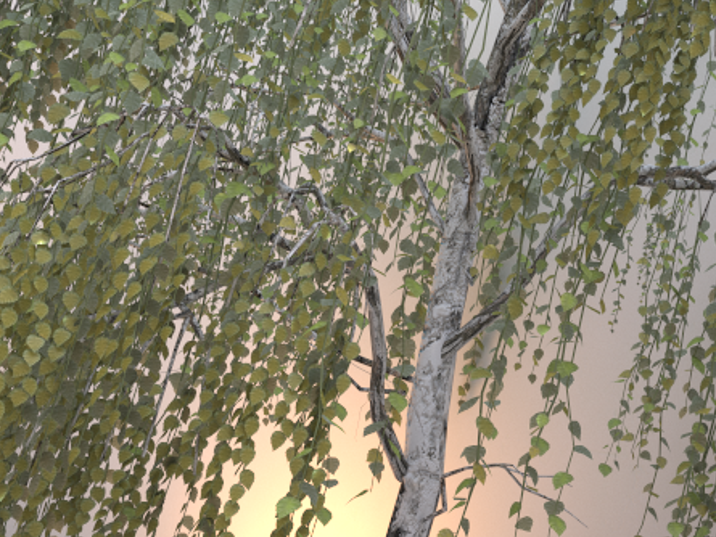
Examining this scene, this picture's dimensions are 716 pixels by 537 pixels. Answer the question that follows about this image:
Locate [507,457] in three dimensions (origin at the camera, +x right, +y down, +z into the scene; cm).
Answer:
(35, 45, 325)

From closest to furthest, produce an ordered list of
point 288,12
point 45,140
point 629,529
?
point 288,12 → point 45,140 → point 629,529

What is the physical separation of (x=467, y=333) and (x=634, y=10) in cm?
100

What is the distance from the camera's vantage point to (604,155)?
5.87 ft

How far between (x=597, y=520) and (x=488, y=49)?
4.43 ft

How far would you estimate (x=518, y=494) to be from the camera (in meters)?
3.19

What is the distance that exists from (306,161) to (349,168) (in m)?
0.27

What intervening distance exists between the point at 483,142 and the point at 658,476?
837 millimetres

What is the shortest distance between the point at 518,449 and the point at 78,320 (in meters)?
1.71

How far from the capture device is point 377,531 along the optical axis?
3511 mm

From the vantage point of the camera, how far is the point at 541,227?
337cm

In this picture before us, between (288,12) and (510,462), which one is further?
(510,462)

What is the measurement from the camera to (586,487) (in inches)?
120

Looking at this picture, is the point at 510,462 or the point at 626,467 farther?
the point at 510,462

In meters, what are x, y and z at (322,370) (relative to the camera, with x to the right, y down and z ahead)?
(-0.04, 0.12, 1.70)

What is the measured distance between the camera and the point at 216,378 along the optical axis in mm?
1824

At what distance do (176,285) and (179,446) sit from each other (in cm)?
31

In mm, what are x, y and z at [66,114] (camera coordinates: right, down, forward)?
(-413, -218, 2191)

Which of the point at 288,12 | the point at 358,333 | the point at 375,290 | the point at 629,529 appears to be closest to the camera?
the point at 288,12

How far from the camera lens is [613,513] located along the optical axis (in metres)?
2.97

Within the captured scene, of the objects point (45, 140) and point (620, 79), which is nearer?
point (620, 79)

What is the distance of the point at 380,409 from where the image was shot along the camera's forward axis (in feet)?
8.51

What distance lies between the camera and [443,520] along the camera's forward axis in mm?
3354
